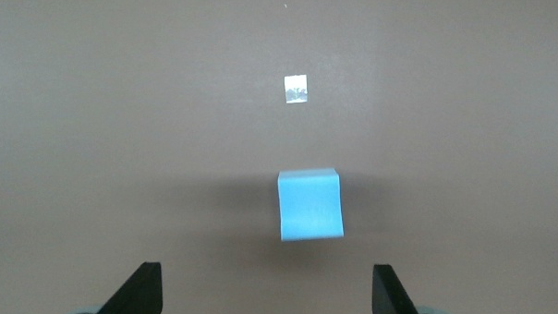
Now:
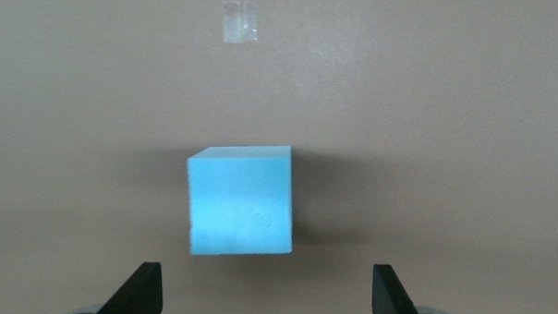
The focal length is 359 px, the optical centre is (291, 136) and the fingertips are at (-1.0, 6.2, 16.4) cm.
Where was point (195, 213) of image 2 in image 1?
[283, 213]
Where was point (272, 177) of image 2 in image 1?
[328, 189]
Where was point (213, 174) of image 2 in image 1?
[293, 188]
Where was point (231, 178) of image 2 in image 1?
[302, 190]
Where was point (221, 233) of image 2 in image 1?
[299, 224]
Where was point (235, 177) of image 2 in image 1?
[304, 189]
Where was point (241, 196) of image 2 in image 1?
[309, 201]
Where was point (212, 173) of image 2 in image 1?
[291, 187]
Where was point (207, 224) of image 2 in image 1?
[290, 219]
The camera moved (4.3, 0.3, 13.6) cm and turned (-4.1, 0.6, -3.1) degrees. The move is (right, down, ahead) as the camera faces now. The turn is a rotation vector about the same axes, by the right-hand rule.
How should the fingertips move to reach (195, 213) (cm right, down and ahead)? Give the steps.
Match in image 1: (283, 213)
Lens distortion: small
Corrected for the turn = (283, 213) rotated by (4.1, -0.6, 3.1) degrees = (276, 186)
Shift in x = 276 - 195 = 81 px
Pixels from centre = 276 - 291 = -15 px
Depth = (focal length · move right - pixels from centre · move ahead) / shift = (359 · 4.3 - (-15) · 13.6) / 81 = (1543.7 - (-204)) / 81 = 1747.7 / 81 = 21.6 cm
Right of the camera = (x - centre x) · depth / focal length = (195 - 291) · 21.6 / 359 = -5.8 cm
Down from the camera = (y - centre y) · depth / focal length = (213 - 136) · 21.6 / 359 = 4.6 cm
From the fingertips = (right, down, depth) - fingertips = (-5.8, 4.6, 21.6) - (-1.0, 6.2, 16.4) = (-4.8, -1.6, 5.2) cm
Would the fingertips close on that exact spot? no
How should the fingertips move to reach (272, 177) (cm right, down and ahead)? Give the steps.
Match in image 1: (328, 189)
Lens distortion: small
Corrected for the turn = (328, 189) rotated by (4.1, -0.6, 3.1) degrees = (322, 165)
Shift in x = 322 - 272 = 50 px
Pixels from centre = 322 - 291 = 31 px
Depth = (focal length · move right - pixels from centre · move ahead) / shift = (359 · 4.3 - 31 · 13.6) / 50 = (1543.7 - 421.6) / 50 = 1122.1 / 50 = 22.4 cm
Right of the camera = (x - centre x) · depth / focal length = (272 - 291) · 22.4 / 359 = -1.2 cm
Down from the camera = (y - centre y) · depth / focal length = (177 - 136) · 22.4 / 359 = 2.6 cm
From the fingertips = (right, down, depth) - fingertips = (-1.2, 2.6, 22.4) - (-1.0, 6.2, 16.4) = (-0.2, -3.6, 6.0) cm
Would the fingertips close on that exact spot? no
